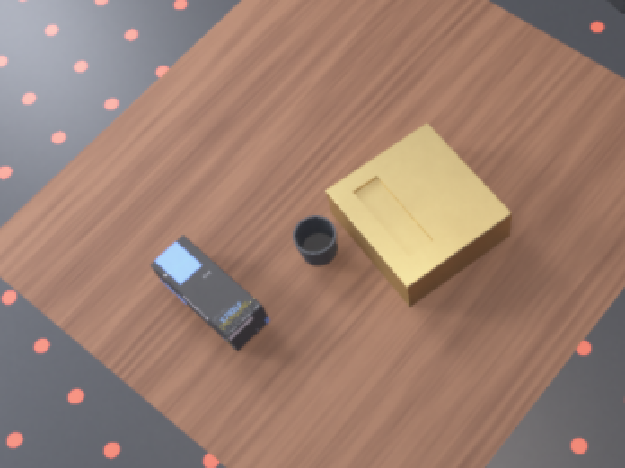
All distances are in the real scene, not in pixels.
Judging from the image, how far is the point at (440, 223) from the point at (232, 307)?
16.2 centimeters
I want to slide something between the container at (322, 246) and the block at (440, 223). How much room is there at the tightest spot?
0.9 centimeters
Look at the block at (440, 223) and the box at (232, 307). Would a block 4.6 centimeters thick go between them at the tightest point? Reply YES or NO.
YES
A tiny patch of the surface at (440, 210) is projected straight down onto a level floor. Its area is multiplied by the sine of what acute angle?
90°
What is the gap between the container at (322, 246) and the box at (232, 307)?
5.0 centimeters
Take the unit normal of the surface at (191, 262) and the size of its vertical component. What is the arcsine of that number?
90°
